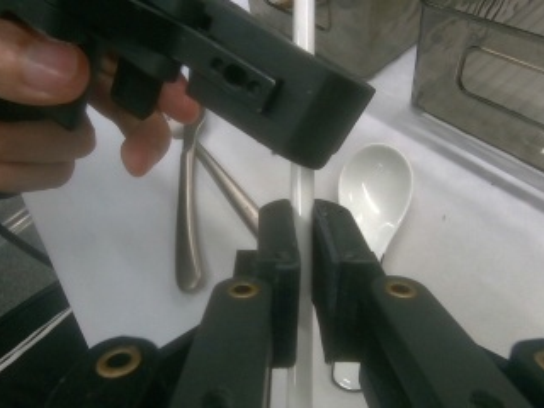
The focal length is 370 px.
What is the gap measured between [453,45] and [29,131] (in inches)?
8.44

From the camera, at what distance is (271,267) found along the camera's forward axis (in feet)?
0.233

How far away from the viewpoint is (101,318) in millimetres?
221

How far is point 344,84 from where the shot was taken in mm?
88

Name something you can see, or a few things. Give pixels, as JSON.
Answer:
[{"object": "white chopstick", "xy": [300, 181]}]

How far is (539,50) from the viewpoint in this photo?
0.557 feet

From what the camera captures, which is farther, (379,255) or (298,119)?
(379,255)

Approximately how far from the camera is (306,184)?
0.087 m

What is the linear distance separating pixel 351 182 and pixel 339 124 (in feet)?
0.434

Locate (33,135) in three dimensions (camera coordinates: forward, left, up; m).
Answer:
(0.148, 0.097, 0.028)

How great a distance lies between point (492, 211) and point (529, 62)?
7.9 centimetres

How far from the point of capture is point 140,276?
0.760 feet

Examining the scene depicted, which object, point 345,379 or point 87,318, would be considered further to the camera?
point 87,318

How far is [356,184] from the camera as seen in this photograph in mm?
221

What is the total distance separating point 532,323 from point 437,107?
139 millimetres

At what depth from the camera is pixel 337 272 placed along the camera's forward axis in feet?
0.232

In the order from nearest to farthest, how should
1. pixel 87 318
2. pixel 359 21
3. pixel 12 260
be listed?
pixel 87 318 → pixel 359 21 → pixel 12 260

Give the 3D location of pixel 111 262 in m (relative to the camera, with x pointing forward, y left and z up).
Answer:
(0.242, 0.106, -0.039)
